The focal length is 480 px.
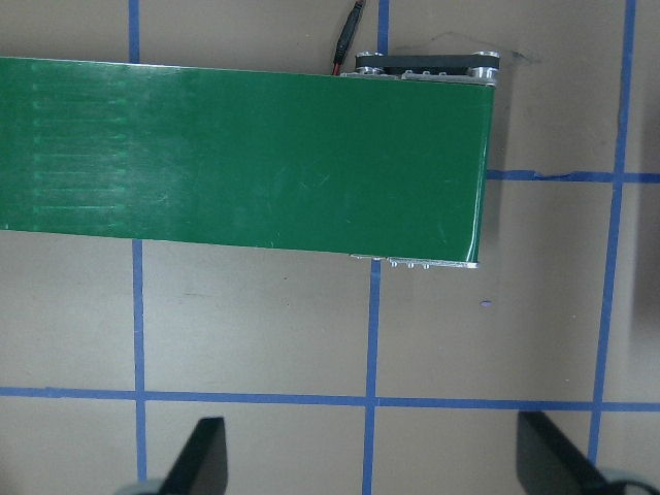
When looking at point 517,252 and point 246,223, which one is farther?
point 517,252

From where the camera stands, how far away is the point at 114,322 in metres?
0.493

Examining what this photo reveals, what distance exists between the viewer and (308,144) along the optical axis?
403mm

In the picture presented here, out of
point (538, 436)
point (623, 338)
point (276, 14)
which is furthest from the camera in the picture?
point (623, 338)

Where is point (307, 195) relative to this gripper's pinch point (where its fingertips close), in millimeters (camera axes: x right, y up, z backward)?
(-35, 102, -247)

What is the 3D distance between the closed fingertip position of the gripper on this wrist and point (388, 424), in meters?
0.370

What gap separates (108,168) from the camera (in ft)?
1.334

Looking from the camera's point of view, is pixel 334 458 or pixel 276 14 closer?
pixel 276 14

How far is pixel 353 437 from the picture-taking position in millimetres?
505

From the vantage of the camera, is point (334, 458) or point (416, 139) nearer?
point (416, 139)

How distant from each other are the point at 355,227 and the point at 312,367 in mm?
173

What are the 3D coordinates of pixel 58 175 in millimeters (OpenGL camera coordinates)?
(-238, 59, -407)

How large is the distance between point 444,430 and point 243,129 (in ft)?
1.199

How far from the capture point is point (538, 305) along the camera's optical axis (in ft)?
1.594

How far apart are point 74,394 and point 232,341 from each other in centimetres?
17.9

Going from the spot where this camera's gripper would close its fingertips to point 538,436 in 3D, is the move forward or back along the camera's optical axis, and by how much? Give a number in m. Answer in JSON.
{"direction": "back", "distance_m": 0.031}

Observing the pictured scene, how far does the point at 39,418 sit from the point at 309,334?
0.305 metres

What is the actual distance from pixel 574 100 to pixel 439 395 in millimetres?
325

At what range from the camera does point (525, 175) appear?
47.1 cm

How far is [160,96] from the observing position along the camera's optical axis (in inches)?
15.73

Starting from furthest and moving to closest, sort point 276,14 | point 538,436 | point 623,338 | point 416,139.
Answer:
point 623,338, point 276,14, point 416,139, point 538,436

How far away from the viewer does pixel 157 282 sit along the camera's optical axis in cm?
48.7

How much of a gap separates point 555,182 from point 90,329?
49.6 centimetres

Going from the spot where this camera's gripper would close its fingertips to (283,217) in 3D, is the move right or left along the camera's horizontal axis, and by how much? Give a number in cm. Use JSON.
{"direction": "left", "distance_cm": 5.6}

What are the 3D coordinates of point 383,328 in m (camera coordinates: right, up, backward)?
(0.048, -0.087, -0.490)

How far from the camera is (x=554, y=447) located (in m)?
0.121

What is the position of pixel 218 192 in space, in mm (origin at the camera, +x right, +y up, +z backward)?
(-101, 45, -408)
